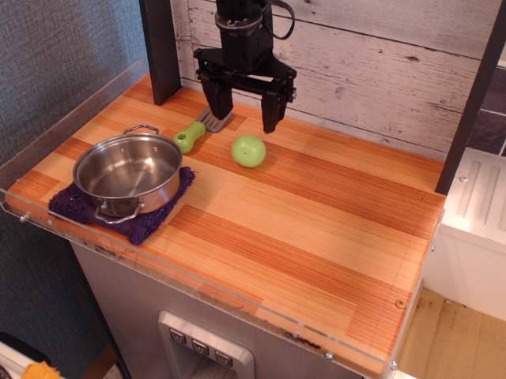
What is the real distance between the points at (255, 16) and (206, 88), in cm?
8.9
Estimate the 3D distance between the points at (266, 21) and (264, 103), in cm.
7.0
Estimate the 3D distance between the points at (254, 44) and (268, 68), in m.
0.025
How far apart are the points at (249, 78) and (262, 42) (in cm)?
3.7
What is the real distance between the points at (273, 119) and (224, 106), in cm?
6.4
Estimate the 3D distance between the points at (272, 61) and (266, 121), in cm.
5.5
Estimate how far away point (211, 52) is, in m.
0.446
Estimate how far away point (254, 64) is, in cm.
42.1
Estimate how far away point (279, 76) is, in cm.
41.4
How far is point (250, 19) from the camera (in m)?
0.386
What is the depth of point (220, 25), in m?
0.390
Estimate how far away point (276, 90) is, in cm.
42.4
